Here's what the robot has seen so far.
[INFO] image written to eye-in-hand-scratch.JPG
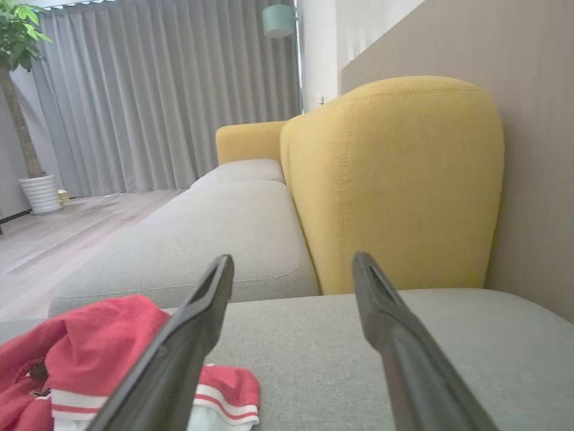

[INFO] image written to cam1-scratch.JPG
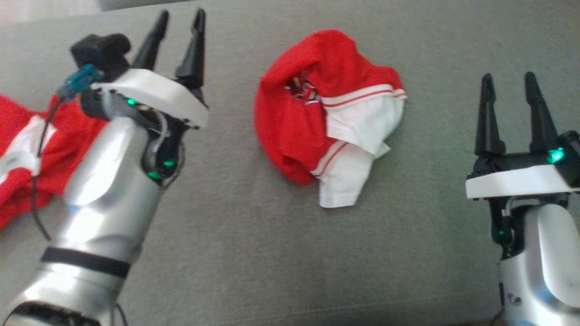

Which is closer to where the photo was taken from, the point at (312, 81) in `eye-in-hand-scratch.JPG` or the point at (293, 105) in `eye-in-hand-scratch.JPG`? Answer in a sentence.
That's the point at (312, 81) in `eye-in-hand-scratch.JPG`.
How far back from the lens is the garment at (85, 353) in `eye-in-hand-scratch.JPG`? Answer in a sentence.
The garment at (85, 353) in `eye-in-hand-scratch.JPG` sits about 0.21 meters away.
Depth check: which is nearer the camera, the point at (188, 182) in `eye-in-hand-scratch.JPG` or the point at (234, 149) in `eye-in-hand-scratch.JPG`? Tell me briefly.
The point at (234, 149) in `eye-in-hand-scratch.JPG`, by the look of it.
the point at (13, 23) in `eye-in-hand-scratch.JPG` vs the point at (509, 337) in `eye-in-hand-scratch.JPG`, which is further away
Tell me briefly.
the point at (13, 23) in `eye-in-hand-scratch.JPG`
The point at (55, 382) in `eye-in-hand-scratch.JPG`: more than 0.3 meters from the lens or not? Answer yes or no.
No
